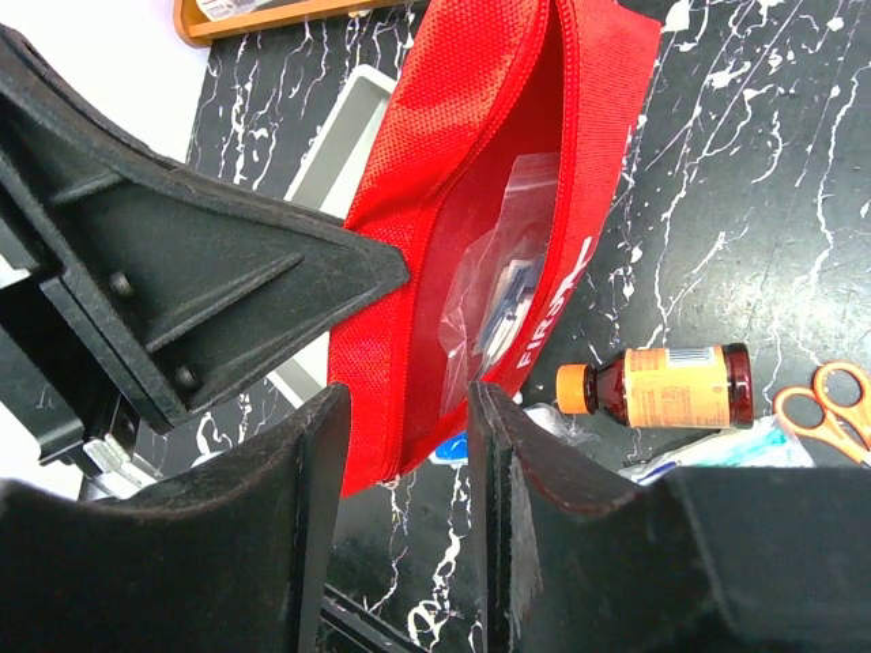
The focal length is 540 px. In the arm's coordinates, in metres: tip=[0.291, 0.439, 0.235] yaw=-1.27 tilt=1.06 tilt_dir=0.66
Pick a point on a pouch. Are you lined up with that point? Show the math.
Pouch: at (451, 177)
Going straight down, the gripper lands at: (577, 382)
Error right in the image ≈ 0.010 m, after correcting for the viewing angle (in raw pixels, the point is left of the landing spot)
Error up in the image ≈ 0.062 m
Image right, in the arm's axes = (cos(yaw), sin(yaw)) = (cos(-1.27), sin(-1.27)) = (0.296, -0.955)
Image up, in the arm's axes = (-sin(yaw), cos(yaw)) = (0.955, 0.296)
Move = error right × image right + error up × image up = 0.010 × (0.296, -0.955) + 0.062 × (0.955, 0.296) = (0.062, 0.009) m
Target = tip + move = (0.291, 0.439) + (0.062, 0.009) = (0.353, 0.448) m
Distance to move = √(0.062² + 0.009²) = 0.063 m
Lined up (within 0.02 m)? 0.063 ≥ 0.02, so no
